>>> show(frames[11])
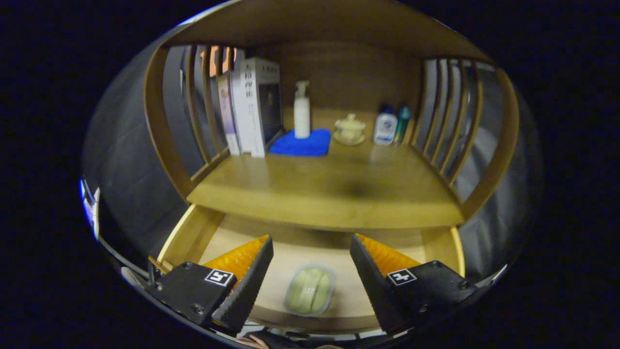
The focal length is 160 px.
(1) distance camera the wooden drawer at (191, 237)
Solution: 8.1 in
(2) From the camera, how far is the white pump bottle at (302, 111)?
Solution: 15.3 in
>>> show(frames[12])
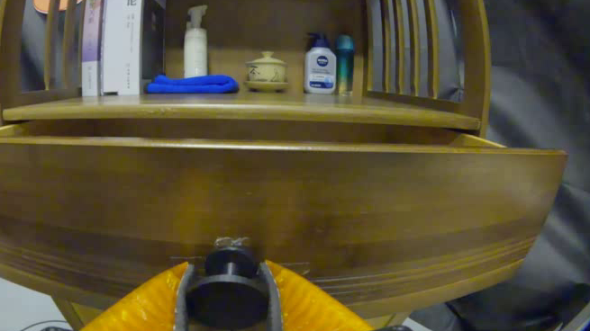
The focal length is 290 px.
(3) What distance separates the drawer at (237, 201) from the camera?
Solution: 5.2 in
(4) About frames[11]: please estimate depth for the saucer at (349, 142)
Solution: 15.2 in
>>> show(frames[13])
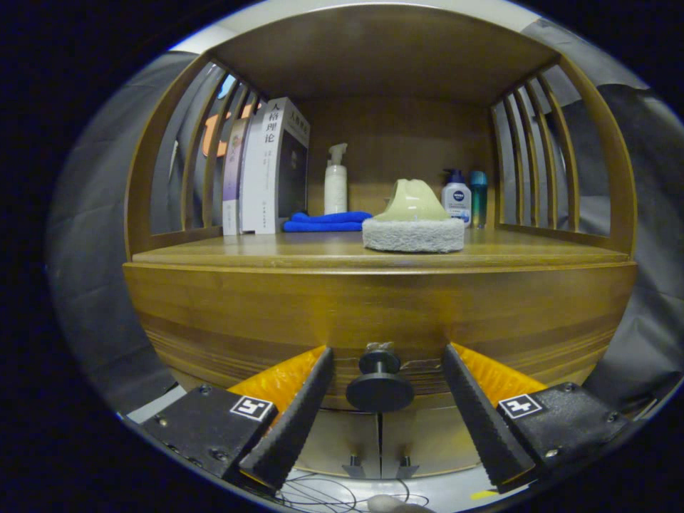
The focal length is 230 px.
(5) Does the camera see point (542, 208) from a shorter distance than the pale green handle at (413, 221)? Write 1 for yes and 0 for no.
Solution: 0
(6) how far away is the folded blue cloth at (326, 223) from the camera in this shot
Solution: 13.6 in
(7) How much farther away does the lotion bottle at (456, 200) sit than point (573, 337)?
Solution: 11.8 in
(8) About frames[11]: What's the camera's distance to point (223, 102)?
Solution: 10.5 in
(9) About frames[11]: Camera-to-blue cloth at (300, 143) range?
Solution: 13.7 in
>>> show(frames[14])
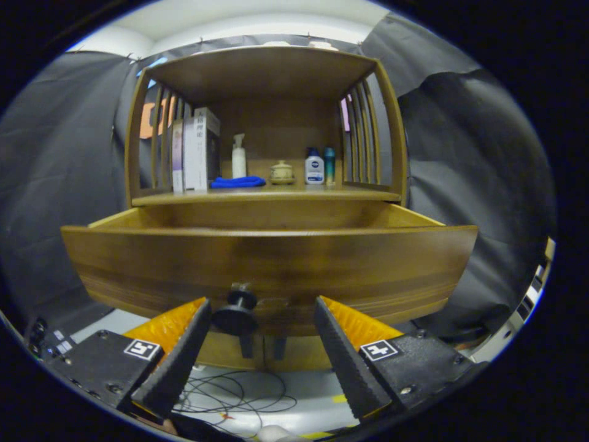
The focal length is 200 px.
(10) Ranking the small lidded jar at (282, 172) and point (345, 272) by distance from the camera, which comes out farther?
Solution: the small lidded jar at (282, 172)
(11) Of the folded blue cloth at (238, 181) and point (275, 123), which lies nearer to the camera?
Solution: the folded blue cloth at (238, 181)
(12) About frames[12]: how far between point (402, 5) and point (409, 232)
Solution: 17.8 in
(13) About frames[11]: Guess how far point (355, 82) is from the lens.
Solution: 13.9 in
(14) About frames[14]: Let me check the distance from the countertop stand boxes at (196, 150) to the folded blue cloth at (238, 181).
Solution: 6.1 in
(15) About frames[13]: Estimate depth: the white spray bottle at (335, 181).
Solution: 17.0 in
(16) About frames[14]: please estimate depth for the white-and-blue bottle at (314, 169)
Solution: 25.0 in
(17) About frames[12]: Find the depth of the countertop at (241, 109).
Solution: 9.6 in
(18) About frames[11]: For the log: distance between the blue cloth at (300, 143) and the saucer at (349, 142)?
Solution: 5.1 in
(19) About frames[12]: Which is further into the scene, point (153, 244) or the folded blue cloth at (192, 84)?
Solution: the folded blue cloth at (192, 84)
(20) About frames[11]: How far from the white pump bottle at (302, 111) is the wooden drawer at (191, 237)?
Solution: 17.2 in
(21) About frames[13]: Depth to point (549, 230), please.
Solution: 9.4 in
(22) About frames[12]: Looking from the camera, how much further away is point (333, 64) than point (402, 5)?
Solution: 5.7 in
